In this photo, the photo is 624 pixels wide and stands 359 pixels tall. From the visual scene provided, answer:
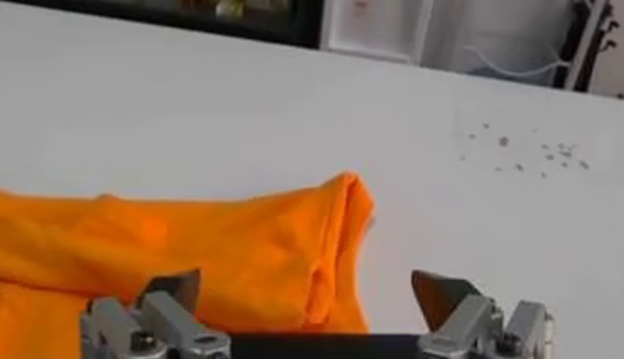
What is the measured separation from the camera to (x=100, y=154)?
442mm

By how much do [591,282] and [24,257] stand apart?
35.9cm

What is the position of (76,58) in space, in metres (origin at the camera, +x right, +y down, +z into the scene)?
(-0.261, -0.134, 0.591)

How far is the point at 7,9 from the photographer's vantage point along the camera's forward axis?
694mm

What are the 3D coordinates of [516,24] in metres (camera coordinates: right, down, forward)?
(0.694, -0.527, 1.884)

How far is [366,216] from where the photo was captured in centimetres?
37.7

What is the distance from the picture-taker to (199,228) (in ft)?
1.157

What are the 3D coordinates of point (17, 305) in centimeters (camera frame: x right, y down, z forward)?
(-16.3, 7.0, 30.0)

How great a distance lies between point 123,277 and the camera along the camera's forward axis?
305 mm

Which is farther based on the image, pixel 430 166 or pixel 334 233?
pixel 430 166

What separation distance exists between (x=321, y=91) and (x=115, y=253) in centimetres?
31.7

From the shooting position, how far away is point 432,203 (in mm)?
434

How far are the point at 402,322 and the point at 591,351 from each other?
0.108m

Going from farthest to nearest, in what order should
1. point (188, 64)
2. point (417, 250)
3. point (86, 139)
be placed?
point (188, 64) → point (86, 139) → point (417, 250)

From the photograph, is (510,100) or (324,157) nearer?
(324,157)

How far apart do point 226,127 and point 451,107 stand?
237 mm

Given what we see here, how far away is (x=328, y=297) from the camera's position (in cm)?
31.4

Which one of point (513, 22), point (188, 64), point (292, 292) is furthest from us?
point (513, 22)

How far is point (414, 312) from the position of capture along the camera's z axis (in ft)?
1.110

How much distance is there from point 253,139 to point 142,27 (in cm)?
30.1

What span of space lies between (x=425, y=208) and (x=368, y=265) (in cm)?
8.4

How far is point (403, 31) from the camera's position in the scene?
1598mm

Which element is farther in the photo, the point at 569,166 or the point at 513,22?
the point at 513,22
